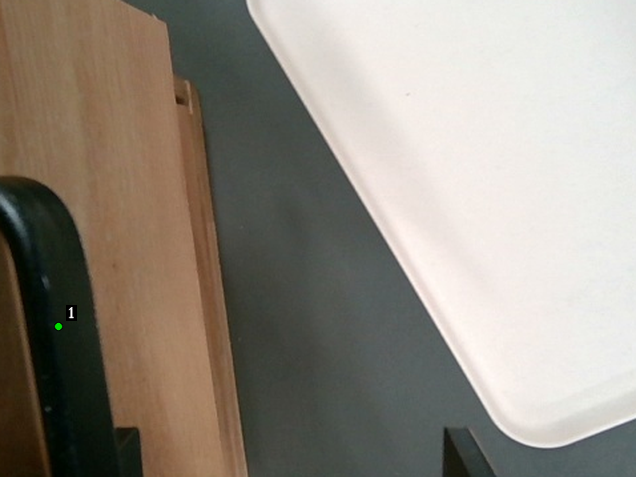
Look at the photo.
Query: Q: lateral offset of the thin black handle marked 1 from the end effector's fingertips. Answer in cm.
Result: Left by 4.1 cm.
